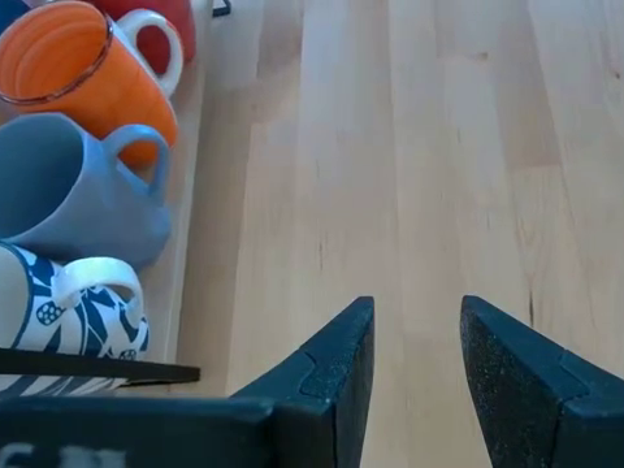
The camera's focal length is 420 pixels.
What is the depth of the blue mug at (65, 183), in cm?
25.4
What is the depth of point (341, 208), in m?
0.370
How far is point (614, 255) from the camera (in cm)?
32.5
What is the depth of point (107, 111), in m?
0.278
